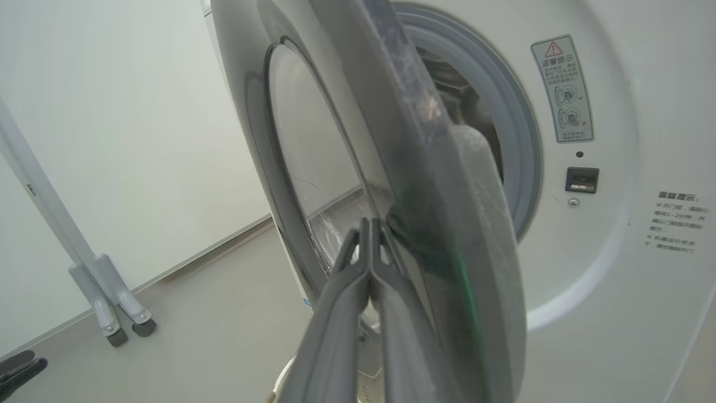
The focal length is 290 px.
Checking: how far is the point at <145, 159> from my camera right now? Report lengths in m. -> 0.961
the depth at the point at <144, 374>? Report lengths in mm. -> 700
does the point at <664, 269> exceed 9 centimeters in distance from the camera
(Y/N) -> Y
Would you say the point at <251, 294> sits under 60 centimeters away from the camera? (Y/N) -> N
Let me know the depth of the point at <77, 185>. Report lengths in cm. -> 84.9
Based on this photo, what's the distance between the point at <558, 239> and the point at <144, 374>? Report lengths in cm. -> 91.8
